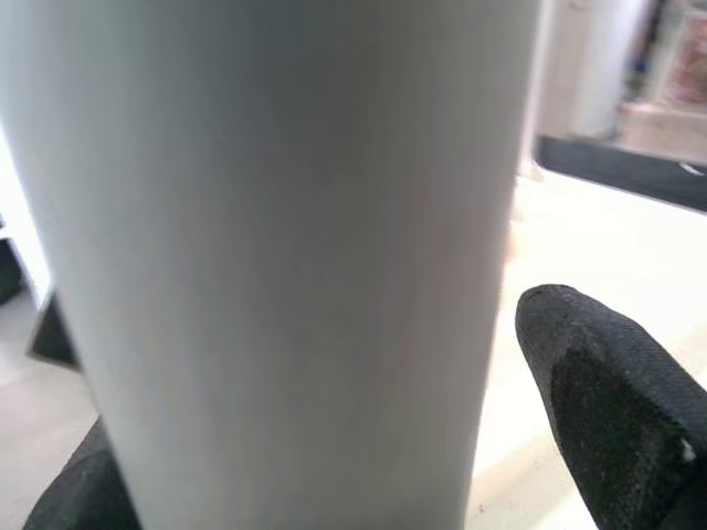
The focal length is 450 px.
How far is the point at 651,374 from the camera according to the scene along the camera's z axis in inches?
2.44

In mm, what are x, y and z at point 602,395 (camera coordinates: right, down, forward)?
(37, 20, 65)

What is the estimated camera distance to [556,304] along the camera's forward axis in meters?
0.084

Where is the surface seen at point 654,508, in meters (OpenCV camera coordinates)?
(0.039, 0.032, 0.057)

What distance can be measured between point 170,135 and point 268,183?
1.1cm

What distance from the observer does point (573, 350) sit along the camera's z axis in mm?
73

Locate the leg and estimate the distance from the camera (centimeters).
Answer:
(276, 253), 5.1 centimeters

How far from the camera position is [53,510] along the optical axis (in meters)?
0.059

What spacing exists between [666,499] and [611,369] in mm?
17

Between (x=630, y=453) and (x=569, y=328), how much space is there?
0.021 m

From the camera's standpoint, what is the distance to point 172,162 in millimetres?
48

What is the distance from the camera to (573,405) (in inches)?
2.80

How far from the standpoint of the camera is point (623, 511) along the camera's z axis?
0.200 ft

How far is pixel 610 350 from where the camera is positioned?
0.067m

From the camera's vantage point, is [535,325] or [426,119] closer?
[426,119]

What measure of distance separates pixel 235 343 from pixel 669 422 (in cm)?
5.5
